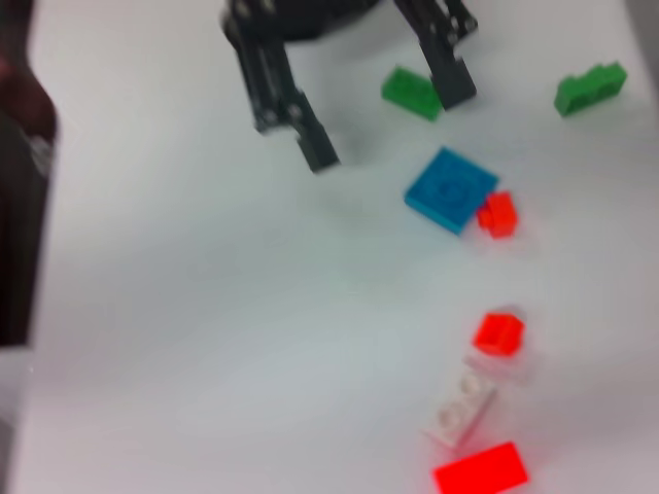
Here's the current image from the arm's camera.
Q1. To grasp the blue block at [450, 189], what opening width is needed (cm)?
A1. 3.0

Q2. distance from the blue block at [450, 189] to the larger red block at [481, 470] (cm)?
A2. 12.1

Q3. What is the distance between the camera and the larger red block at [481, 470] (cm)?
A3. 23.2

